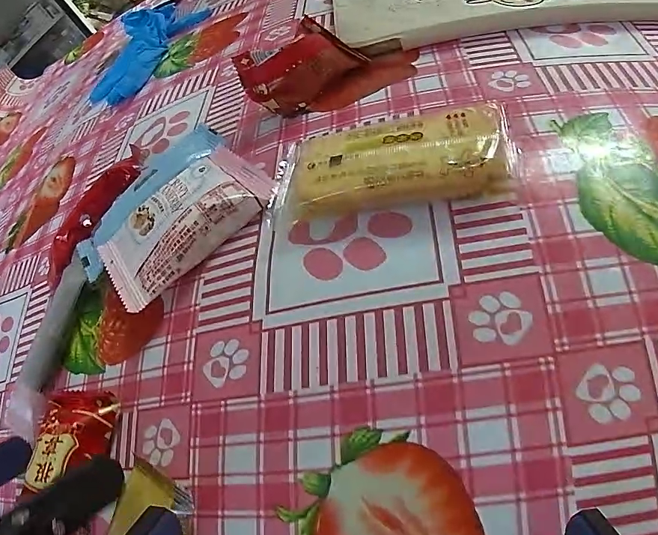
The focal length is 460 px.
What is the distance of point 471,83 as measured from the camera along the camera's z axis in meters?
0.20

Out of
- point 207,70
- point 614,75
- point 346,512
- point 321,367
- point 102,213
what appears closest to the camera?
point 346,512

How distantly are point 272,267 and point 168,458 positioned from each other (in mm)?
82

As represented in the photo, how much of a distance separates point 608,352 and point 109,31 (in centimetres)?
66.8

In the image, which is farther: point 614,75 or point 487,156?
point 614,75

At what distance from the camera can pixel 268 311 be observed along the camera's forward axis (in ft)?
0.55

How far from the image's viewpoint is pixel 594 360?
4.59 inches

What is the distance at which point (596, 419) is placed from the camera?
108mm

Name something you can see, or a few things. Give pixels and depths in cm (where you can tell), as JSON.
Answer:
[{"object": "small gold-yellow wrapped snack", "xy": [125, 512]}, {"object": "clear-wrapped yellow cake bar", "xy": [397, 162]}, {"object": "crumpled red packet", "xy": [300, 69], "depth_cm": 21.8}]

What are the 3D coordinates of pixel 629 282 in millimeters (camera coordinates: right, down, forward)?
(94, 0, 124)

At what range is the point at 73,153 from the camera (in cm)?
33.3

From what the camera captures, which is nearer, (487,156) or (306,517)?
(306,517)

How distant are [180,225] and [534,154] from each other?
14.3cm

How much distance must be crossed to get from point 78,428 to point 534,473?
164 mm

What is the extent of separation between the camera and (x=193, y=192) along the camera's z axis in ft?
0.64

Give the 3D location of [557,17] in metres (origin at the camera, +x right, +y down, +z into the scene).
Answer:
(0.115, -0.144, 0.203)

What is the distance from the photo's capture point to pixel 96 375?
190 millimetres

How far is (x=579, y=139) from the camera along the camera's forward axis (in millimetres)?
160
